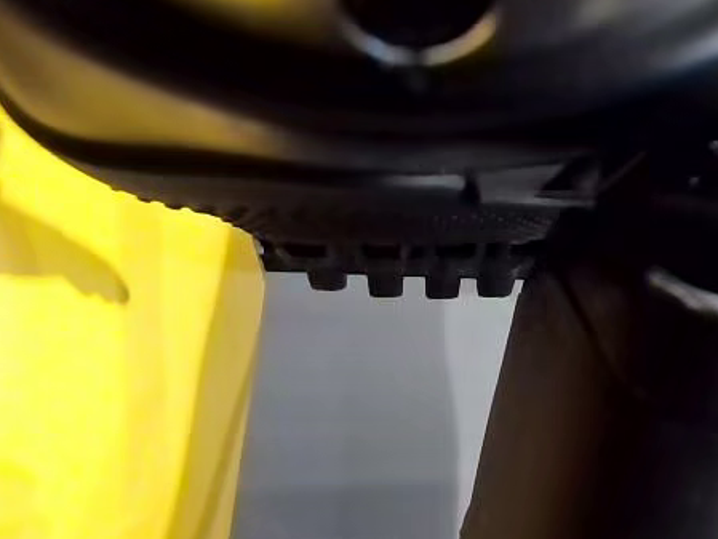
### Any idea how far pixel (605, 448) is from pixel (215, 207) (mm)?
Approximately 57 millimetres.

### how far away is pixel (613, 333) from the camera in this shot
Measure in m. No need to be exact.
I'd say 0.04 metres.

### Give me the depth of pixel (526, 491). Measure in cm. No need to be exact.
Pixel (526, 491) sits about 5 centimetres away.

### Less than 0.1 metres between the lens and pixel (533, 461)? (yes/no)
Yes

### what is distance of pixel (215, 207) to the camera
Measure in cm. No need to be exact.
7 centimetres.

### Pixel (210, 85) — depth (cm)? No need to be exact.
Close to 5 centimetres.

